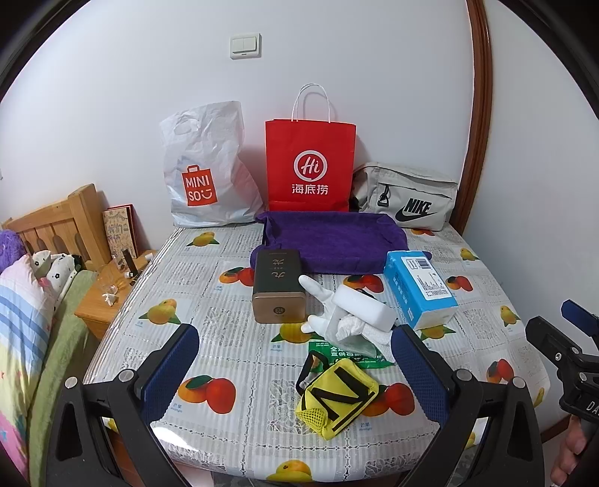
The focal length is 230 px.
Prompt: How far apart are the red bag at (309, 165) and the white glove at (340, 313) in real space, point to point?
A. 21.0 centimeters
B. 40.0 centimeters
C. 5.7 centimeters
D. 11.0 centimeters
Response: B.

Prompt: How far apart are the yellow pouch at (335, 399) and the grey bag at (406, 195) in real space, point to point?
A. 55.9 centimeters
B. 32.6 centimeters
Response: A.

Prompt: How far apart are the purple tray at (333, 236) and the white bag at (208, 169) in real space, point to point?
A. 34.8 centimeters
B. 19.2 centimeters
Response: A.

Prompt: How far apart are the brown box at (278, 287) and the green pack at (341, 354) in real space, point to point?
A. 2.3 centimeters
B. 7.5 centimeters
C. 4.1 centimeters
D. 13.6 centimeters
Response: D.

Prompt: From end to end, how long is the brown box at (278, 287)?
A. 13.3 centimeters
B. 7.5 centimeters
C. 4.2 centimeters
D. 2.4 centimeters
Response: A.

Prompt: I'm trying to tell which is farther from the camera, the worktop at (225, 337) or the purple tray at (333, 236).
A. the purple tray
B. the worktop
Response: A.

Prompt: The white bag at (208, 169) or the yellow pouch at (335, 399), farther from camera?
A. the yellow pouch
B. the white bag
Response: B.

